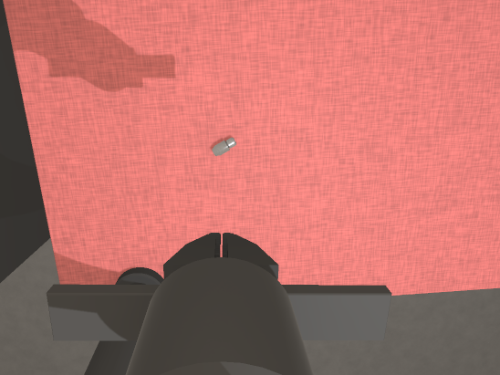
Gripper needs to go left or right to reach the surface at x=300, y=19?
right
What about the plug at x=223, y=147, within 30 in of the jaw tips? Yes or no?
yes
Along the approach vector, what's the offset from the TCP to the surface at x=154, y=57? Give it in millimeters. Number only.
311
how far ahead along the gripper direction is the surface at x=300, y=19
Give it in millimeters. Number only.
317
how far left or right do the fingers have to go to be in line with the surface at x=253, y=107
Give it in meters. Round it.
right 0.05
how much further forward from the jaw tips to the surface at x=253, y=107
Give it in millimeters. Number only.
313
